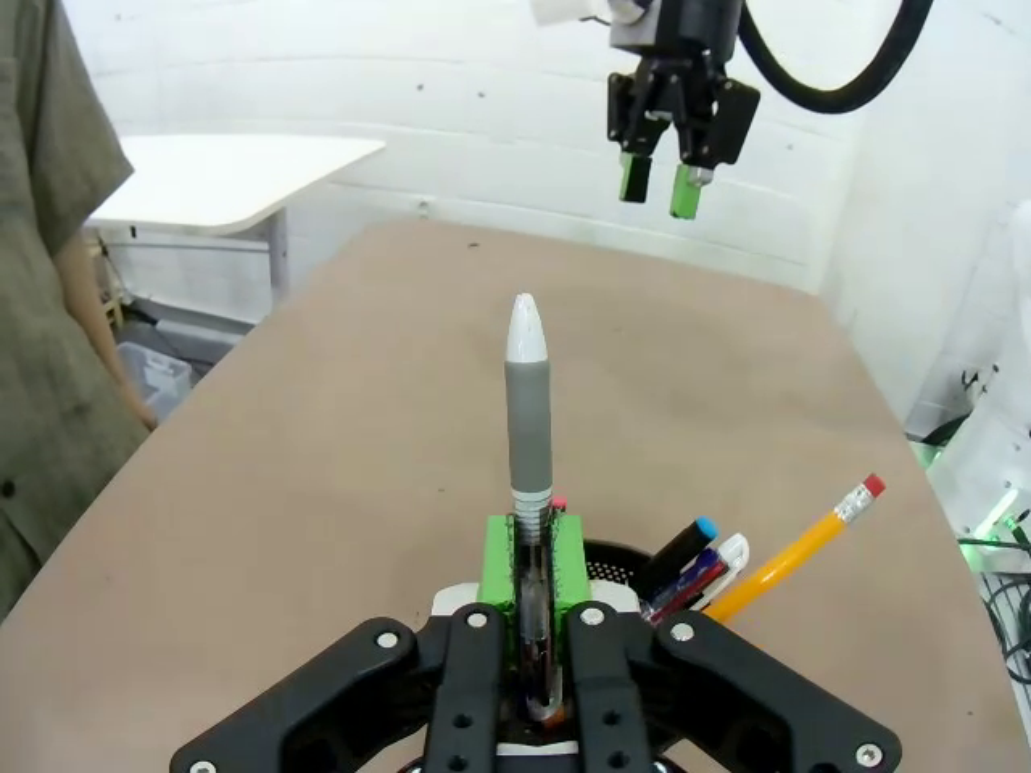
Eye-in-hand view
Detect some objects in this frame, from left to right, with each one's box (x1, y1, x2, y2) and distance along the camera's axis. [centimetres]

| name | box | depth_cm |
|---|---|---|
| white table | [89, 135, 385, 301] | 80.9 |
| clear plastic bin | [118, 343, 192, 422] | 166.4 |
| white pen | [691, 533, 749, 610] | 17.3 |
| yellow pencil | [704, 475, 884, 622] | 15.3 |

